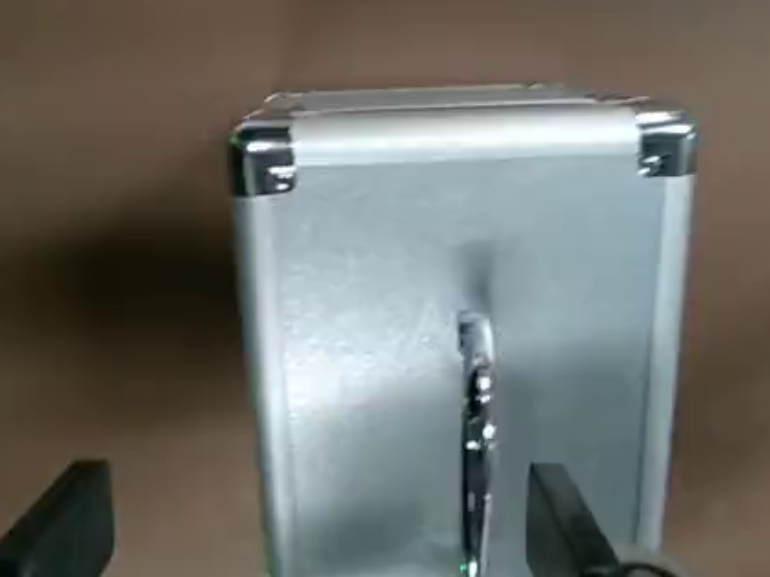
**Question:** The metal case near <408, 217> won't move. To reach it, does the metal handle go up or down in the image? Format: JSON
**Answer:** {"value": "up"}

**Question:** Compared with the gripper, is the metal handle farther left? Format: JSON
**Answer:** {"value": false}

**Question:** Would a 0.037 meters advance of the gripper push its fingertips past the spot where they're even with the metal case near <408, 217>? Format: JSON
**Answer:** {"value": false}

